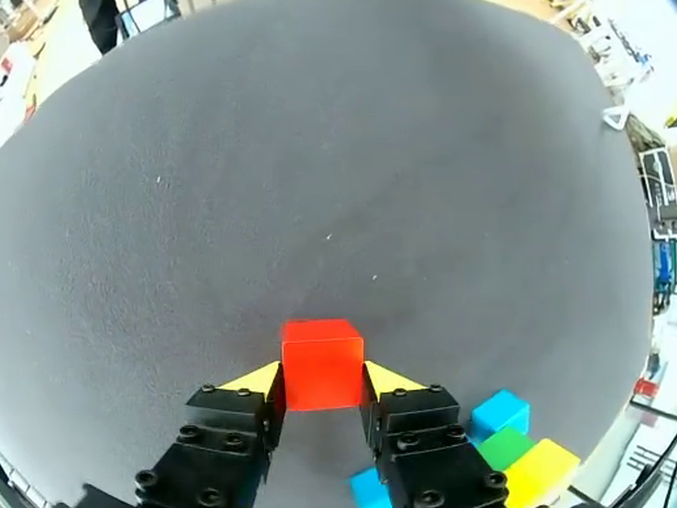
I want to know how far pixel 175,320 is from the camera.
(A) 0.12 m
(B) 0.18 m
A
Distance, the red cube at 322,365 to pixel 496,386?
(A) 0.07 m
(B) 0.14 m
B
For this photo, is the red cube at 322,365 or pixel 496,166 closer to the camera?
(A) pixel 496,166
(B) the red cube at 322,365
B
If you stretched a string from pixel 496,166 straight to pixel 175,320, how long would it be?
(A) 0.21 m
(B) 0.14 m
A
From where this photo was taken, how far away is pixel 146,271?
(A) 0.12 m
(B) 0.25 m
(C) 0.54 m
A
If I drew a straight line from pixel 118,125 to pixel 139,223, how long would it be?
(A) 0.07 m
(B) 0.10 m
A
